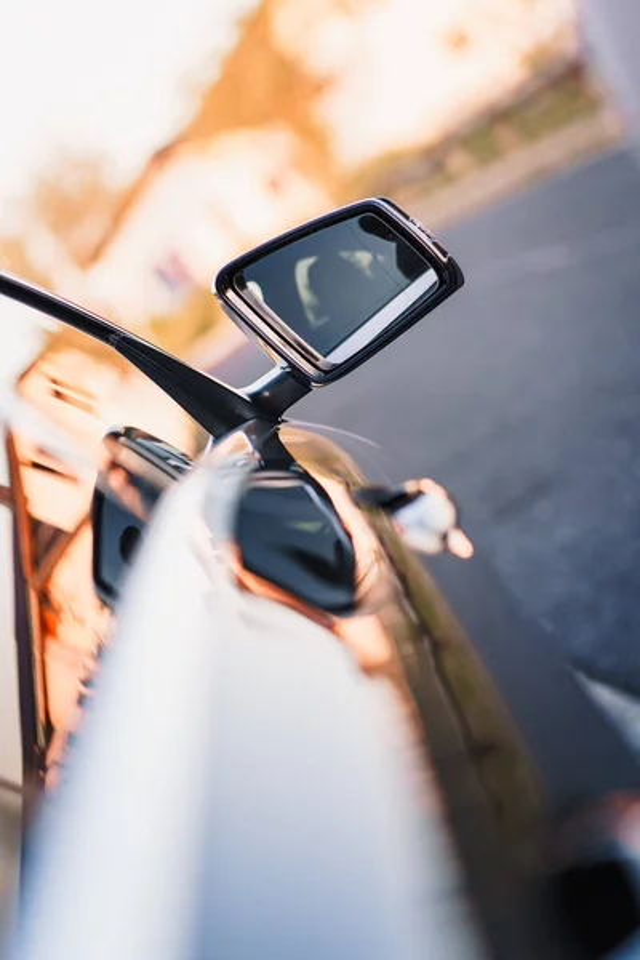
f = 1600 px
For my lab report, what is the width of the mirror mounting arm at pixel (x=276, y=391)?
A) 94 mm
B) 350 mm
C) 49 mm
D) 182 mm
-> C
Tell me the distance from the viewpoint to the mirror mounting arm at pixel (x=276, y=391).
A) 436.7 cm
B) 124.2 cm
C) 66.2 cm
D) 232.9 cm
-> B
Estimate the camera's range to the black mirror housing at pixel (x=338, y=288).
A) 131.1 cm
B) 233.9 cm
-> A
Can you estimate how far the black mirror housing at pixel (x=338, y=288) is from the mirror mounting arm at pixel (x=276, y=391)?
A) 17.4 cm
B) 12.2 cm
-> B
